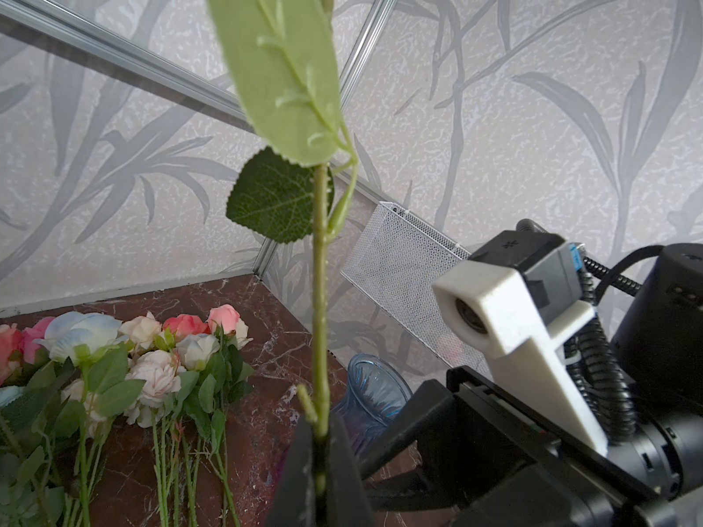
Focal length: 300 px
> Is the spot at pixel 280,458 more in the foreground than the spot at pixel 404,25? Answer yes or no.
yes
> Is the spot at pixel 260,307 more in the foreground than the spot at pixel 94,171? Answer yes or no.
no
> Is the spot at pixel 252,432 more in the foreground than the spot at pixel 197,246? Answer yes or no.
yes
> what depth is the spot at pixel 538,41 at
(Unit: mm) Leave out the unit.
595
> dist the spot at pixel 260,307 to the spot at pixel 404,25, in mm? Leave out the unit.
709
